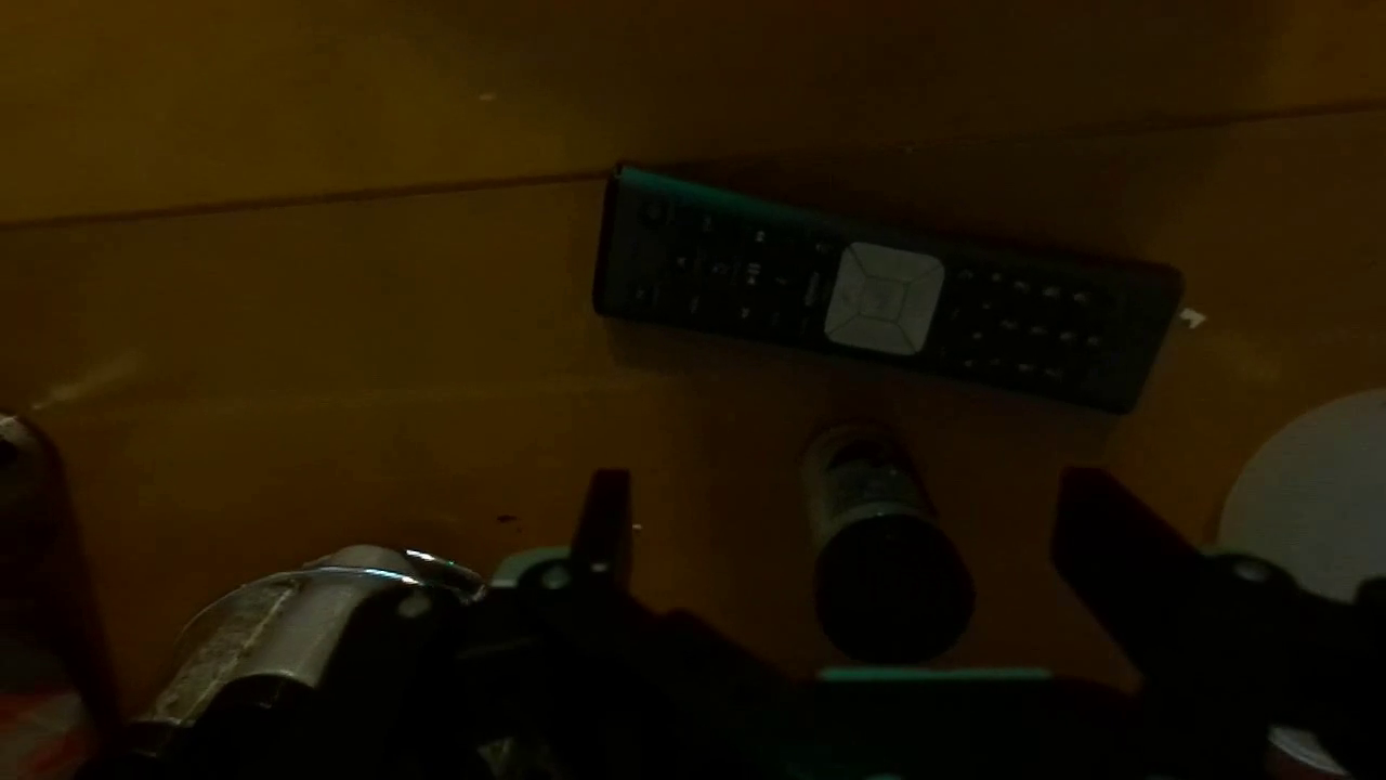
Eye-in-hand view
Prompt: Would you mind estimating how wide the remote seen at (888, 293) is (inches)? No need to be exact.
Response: 2 in

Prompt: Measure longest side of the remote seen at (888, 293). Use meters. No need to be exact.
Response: 0.19 m

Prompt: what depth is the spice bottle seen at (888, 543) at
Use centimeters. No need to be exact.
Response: 22 cm

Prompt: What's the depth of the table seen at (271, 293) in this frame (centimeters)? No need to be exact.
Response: 30 cm

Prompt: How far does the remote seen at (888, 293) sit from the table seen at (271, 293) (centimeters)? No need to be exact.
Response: 23 cm

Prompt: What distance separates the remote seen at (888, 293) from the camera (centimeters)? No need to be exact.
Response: 26 cm

